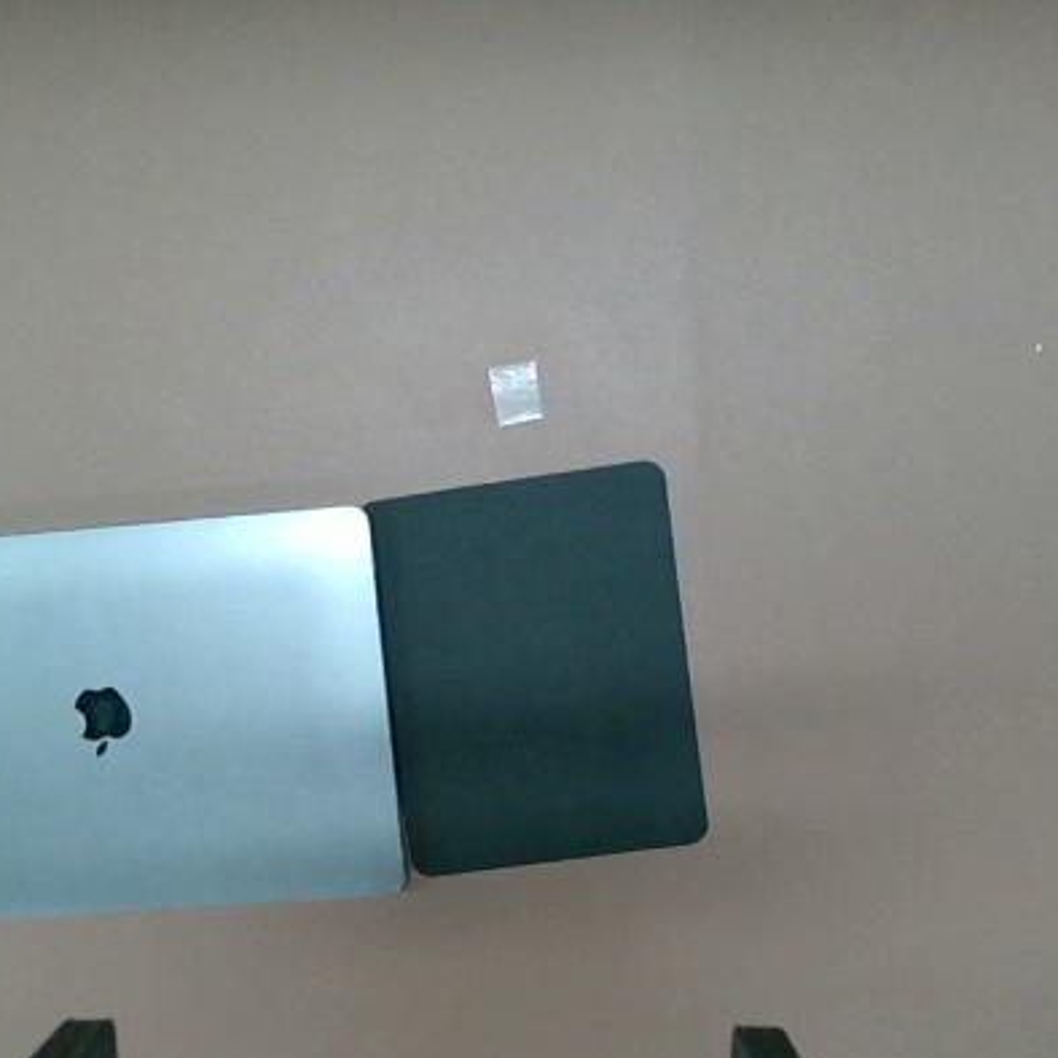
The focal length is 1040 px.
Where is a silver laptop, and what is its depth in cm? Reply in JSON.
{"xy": [98, 718], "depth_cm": 55.2}
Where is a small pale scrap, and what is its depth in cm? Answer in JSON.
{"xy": [516, 390], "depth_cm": 53.5}
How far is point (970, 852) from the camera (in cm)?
56.0
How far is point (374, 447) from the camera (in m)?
0.542
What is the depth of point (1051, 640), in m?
0.542
